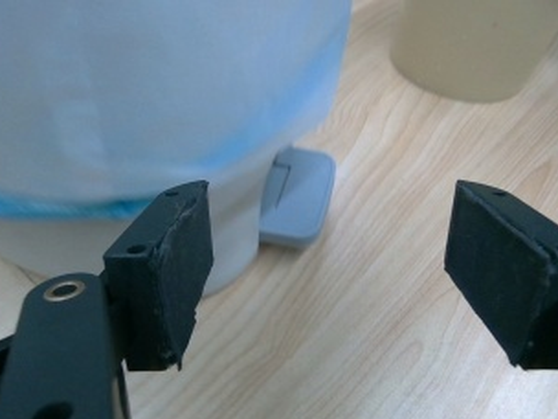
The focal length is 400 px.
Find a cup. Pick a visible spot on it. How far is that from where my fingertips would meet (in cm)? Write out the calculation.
Where the fingertips would meet: pixel (320, 203), depth ≈ 10.8 cm
Cup: pixel (472, 45), depth ≈ 31.0 cm
Forward = object depth − fingertip depth = 31.0 − 10.8 = 20.2 cm
Right of the fingertips ≈ 12.8 cm
Down from the fingertips ≈ -13.3 cm
Straight-line distance = √(forward² + right² + down²) = √(20.2² + 12.8² + (-13.3)²) = 27.4 cm
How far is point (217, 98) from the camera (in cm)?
12.2
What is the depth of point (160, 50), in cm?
10.5
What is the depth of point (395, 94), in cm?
35.3
